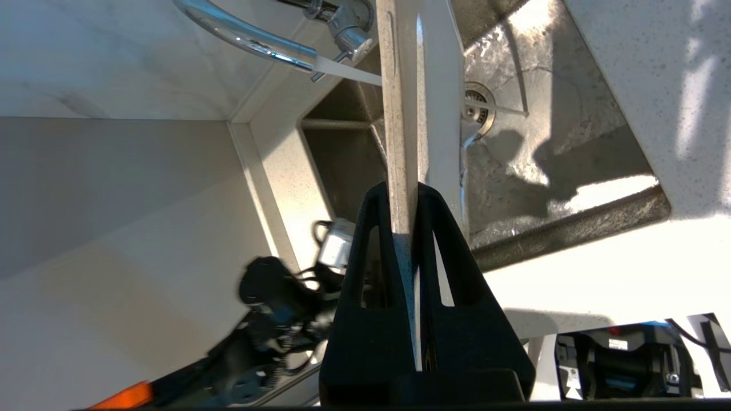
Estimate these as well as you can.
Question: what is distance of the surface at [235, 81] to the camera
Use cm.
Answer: roughly 74.0 cm

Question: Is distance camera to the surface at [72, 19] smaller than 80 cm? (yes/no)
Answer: yes

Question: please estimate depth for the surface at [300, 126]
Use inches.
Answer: roughly 32.3 in

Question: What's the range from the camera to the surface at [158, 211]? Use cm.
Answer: roughly 76.3 cm

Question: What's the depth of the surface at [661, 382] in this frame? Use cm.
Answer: roughly 92.2 cm

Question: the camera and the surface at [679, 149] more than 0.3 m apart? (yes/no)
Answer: yes

